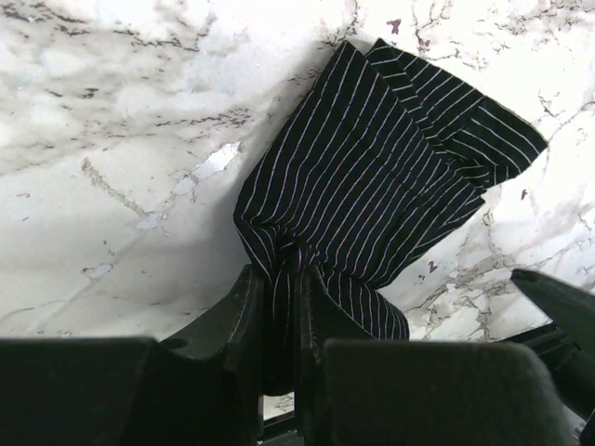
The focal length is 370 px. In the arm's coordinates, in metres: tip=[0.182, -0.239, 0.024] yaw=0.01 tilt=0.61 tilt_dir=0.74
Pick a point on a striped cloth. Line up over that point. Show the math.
Striped cloth: pixel (383, 162)
Spot straight below the gripper: (270, 257)
Offset right in the image ≈ 0.047 m
Offset up in the image ≈ 0.040 m
Image right, in the arm's axes = (cos(yaw), sin(yaw)) = (cos(0.01), sin(0.01)) = (1.000, 0.010)
Image up, in the arm's axes = (-sin(yaw), cos(yaw)) = (-0.010, 1.000)
Move = offset right · image right + offset up · image up = 0.047 · (1.000, 0.010) + 0.040 · (-0.010, 1.000) = (0.047, 0.040) m
Goal = tip + move = (0.182, -0.239) + (0.047, 0.040) = (0.229, -0.199) m
Length of the move = √(0.047² + 0.040²) = 0.062 m
Lined up before the move (within 0.02 m)? 0.062 ≥ 0.02, so no
